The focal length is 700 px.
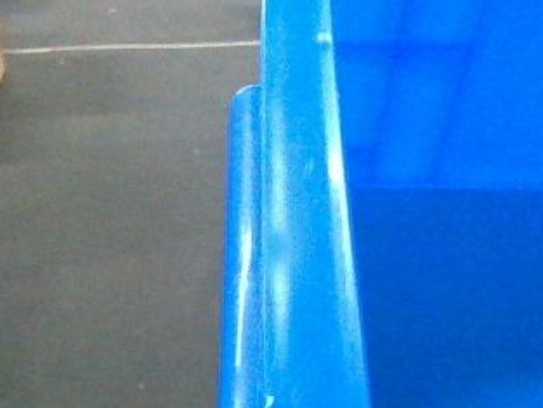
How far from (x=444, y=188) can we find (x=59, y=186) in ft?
2.042

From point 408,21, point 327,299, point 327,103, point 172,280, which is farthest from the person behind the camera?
point 172,280

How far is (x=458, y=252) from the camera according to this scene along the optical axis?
300 mm

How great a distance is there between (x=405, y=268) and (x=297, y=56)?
0.170 meters

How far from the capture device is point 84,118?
40.95 inches

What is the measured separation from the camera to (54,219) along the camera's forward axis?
77.3 cm

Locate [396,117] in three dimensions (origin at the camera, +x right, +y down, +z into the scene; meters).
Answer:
(0.051, -0.035, 0.301)

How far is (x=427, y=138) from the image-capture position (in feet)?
1.008

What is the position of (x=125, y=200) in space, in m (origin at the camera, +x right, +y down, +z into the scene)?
(-0.169, -0.003, 0.820)

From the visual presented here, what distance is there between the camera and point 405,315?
0.286 m

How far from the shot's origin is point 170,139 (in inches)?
38.49

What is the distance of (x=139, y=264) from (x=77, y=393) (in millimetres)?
195

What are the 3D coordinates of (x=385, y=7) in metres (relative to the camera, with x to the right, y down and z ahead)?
(0.040, -0.068, 0.259)

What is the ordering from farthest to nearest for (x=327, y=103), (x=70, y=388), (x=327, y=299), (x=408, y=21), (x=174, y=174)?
(x=174, y=174) → (x=70, y=388) → (x=408, y=21) → (x=327, y=103) → (x=327, y=299)

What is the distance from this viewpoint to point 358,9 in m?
0.260

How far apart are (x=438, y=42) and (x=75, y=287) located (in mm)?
481

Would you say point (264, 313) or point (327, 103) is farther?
point (327, 103)

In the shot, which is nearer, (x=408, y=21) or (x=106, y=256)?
(x=408, y=21)

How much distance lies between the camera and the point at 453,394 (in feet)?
0.882

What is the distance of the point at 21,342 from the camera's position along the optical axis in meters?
0.582

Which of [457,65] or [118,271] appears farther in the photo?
[118,271]

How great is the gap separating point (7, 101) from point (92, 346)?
64.3 centimetres

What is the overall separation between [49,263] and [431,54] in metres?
0.517
